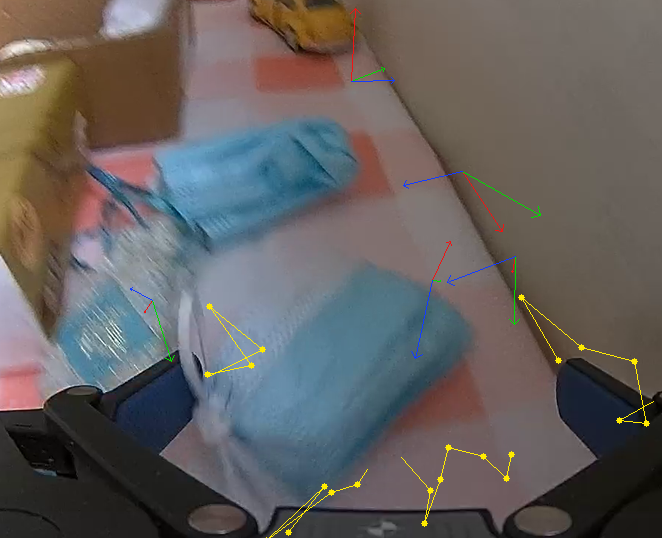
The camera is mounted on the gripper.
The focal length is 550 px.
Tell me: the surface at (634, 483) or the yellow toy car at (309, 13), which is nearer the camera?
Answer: The surface at (634, 483).
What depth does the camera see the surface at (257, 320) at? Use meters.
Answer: 0.150 m.
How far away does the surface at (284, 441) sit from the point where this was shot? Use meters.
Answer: 0.127 m.
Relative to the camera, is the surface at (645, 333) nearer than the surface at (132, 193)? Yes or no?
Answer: Yes.
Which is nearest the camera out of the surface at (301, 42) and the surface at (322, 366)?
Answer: The surface at (322, 366).
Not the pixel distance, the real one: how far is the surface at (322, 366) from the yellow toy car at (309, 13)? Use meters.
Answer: 0.284 m.
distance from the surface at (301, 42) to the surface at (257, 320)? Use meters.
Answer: 0.262 m.
